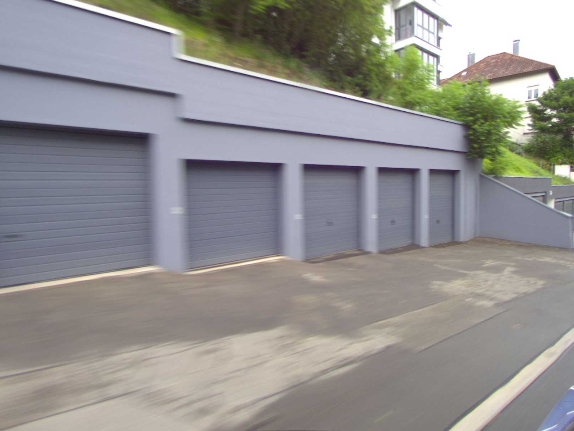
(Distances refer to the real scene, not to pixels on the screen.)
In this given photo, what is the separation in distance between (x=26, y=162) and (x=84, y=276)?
1.89 meters

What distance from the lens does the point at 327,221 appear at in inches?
375

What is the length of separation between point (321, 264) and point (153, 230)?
146 inches

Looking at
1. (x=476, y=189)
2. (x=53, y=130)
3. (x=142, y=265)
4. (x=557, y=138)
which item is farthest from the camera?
(x=557, y=138)

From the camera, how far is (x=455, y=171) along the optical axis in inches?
550

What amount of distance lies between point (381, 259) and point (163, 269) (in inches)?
208

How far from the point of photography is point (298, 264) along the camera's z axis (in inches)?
303

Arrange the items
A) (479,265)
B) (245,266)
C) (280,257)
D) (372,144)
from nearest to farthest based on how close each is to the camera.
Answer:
(245,266) → (280,257) → (479,265) → (372,144)

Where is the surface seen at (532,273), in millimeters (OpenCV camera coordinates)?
(5699, 1287, 8126)

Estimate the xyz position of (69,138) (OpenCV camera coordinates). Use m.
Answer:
(-3.49, -1.19, 5.78)

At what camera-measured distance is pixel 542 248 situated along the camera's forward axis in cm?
1246

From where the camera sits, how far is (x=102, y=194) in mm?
6126

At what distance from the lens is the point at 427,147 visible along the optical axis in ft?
39.5

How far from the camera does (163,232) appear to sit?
647 cm

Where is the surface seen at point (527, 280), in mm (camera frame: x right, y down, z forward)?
(5049, 1313, 7378)

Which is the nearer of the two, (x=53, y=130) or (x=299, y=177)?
(x=53, y=130)

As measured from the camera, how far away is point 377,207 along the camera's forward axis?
10825 mm

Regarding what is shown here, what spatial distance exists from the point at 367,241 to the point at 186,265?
5.33 metres

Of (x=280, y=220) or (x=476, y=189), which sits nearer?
(x=280, y=220)

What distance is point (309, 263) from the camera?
7995mm

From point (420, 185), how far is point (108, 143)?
31.5ft

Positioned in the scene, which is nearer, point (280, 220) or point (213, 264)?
point (213, 264)

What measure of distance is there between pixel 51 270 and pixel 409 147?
9.89m
